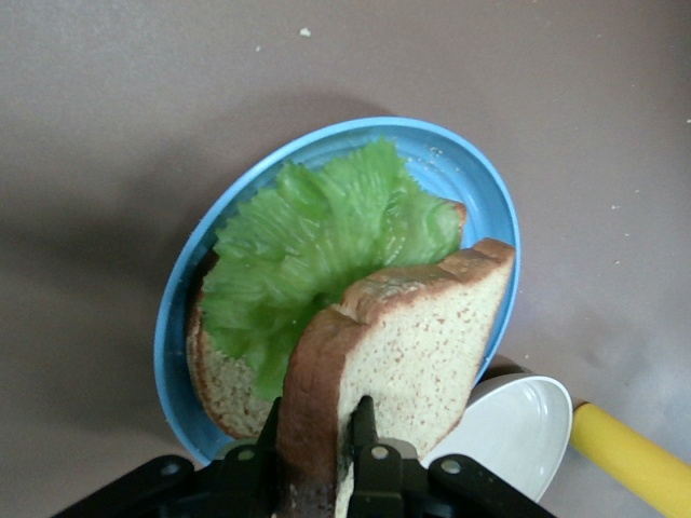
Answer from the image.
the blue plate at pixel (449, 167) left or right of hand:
right
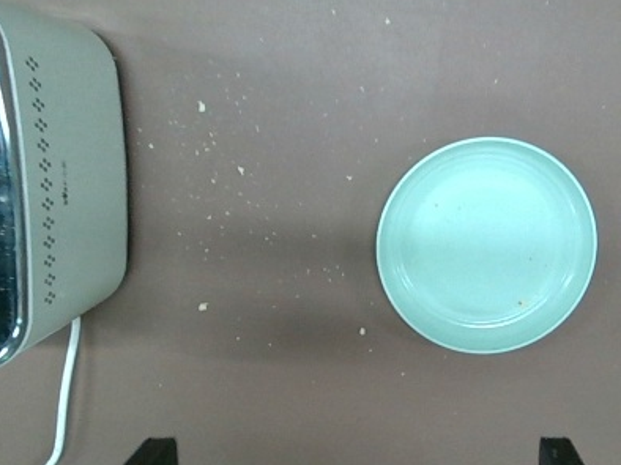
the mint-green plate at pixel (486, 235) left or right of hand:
right
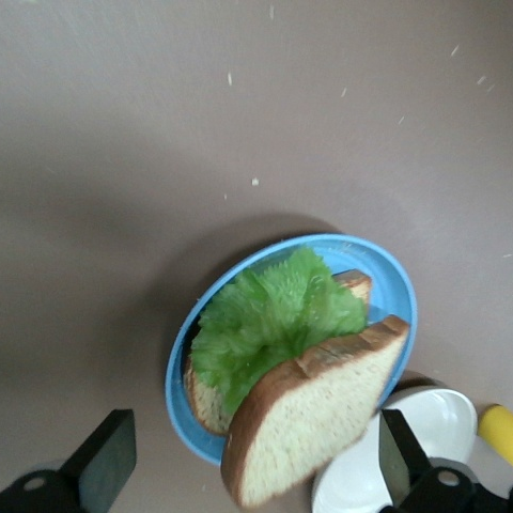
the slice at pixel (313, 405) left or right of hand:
right
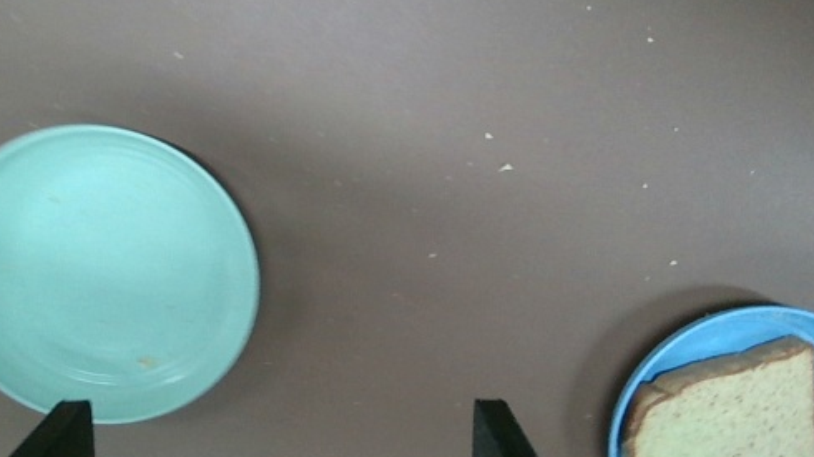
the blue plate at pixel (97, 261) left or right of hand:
left
